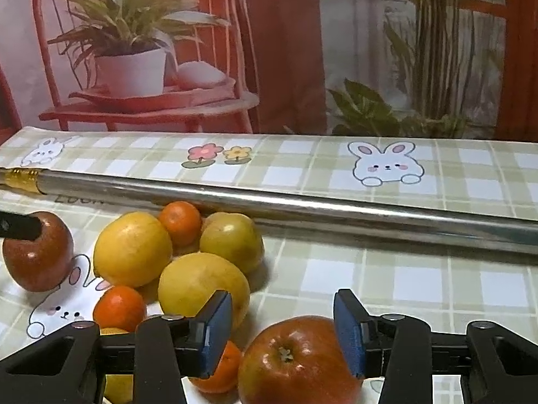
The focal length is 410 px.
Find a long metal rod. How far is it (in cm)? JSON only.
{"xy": [358, 218], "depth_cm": 31.5}
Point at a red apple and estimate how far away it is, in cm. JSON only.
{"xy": [37, 263], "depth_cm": 28.0}
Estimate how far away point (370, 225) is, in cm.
31.3
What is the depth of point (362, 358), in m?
0.098
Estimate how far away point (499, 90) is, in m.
0.570
